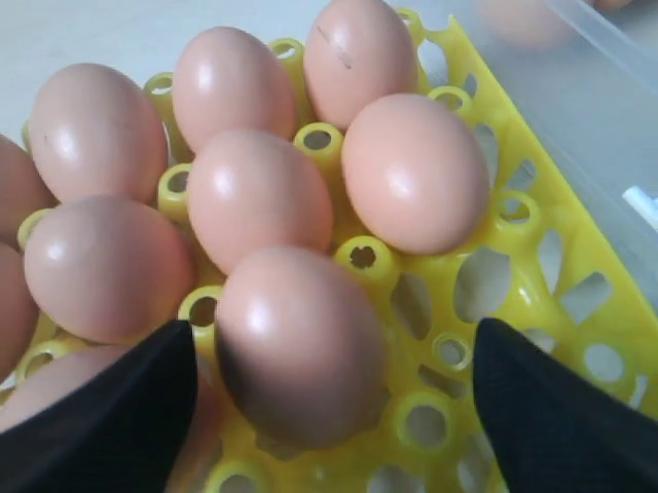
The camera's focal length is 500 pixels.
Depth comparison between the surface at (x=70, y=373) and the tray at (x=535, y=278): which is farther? The tray at (x=535, y=278).
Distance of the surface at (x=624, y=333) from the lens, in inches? 5.6 in.
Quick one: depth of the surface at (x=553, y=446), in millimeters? 82 mm.
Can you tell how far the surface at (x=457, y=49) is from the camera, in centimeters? 21.1 cm.
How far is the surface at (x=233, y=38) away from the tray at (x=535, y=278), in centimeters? 12.0 cm.
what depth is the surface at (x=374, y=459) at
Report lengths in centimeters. 12.7 cm.
